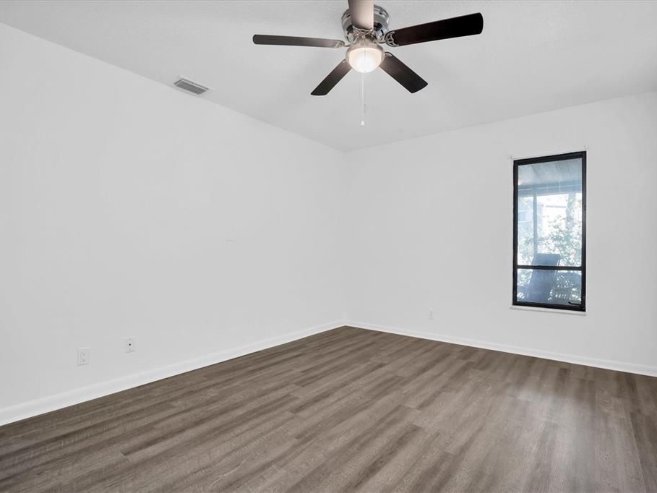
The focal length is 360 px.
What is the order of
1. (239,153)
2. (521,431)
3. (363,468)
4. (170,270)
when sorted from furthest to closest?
(239,153) → (170,270) → (521,431) → (363,468)

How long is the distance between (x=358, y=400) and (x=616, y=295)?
2.87 meters

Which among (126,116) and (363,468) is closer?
(363,468)

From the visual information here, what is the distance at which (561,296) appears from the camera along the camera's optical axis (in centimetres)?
399

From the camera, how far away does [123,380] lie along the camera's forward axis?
3.14m

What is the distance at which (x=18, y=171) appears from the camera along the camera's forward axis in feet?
8.66

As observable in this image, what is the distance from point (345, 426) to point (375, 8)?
2737 mm

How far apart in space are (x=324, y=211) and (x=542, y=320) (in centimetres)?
315

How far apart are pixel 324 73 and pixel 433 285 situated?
3.01 metres

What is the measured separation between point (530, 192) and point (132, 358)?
4509mm

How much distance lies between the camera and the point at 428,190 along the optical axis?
492 cm

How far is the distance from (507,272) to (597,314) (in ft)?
3.12

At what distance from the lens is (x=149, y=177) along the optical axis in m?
3.36

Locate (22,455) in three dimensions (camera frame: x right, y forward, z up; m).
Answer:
(-1.78, 2.14, -1.21)

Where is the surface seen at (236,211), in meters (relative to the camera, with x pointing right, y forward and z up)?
(-1.05, 4.18, 0.40)

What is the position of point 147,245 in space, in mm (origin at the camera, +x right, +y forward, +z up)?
(-1658, 3354, 10)

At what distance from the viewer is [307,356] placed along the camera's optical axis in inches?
160

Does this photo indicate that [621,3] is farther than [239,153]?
No

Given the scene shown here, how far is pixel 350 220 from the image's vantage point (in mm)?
5780

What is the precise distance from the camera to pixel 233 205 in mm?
4144

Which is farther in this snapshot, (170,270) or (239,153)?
(239,153)

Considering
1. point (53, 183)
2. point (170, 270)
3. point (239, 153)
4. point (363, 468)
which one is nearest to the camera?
point (363, 468)

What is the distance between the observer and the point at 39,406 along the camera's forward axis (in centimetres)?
266
